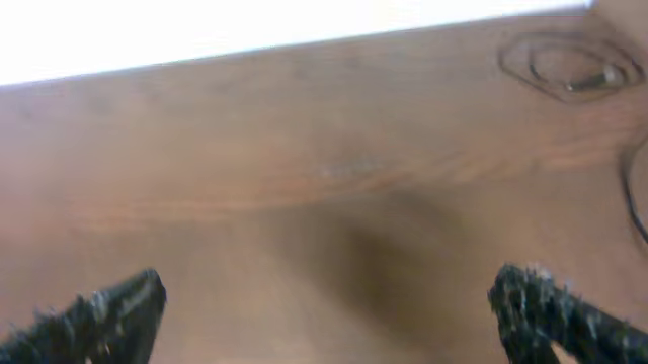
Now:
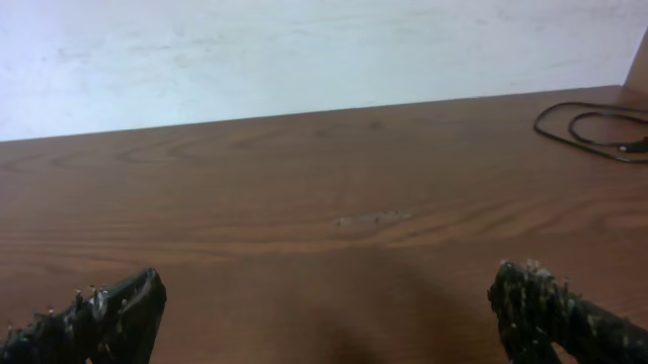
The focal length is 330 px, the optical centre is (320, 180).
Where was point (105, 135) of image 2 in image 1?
[70, 82]
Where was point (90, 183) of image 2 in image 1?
[75, 143]
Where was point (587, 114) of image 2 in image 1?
[547, 46]
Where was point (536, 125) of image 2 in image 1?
[501, 61]
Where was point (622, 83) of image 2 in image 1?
[588, 5]
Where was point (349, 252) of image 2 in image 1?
[332, 203]
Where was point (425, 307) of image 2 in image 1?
[394, 248]
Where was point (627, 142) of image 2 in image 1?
[577, 79]
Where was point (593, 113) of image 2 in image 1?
[552, 44]
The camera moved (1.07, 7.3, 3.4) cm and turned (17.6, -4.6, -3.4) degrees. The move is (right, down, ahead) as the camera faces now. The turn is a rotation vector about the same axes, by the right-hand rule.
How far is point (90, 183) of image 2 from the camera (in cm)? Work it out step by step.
In image 1: (75, 143)
Lens distortion: small
Without the rotation = (75, 143) rotated by (-17.6, 4.6, 3.4) degrees = (112, 231)
Shift in y = 231 - 183 = 48 px
Pixels from centre = 231 - 180 = 51 px
Depth = (focal length * move down - pixels from centre * move ahead) / shift = (330 * 7.3 - 51 * 3.4) / 48 = (2409 - 173.4) / 48 = 2235.6 / 48 = 46.6 cm
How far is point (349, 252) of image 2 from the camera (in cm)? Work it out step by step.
In image 1: (332, 203)
Lens distortion: small
Without the rotation = (332, 203) rotated by (-17.6, 4.6, 3.4) degrees = (356, 313)
Shift in y = 313 - 252 = 61 px
Pixels from centre = 313 - 180 = 133 px
Depth = (focal length * move down - pixels from centre * move ahead) / shift = (330 * 7.3 - 133 * 3.4) / 61 = (2409 - 452.2) / 61 = 1956.8 / 61 = 32.1 cm
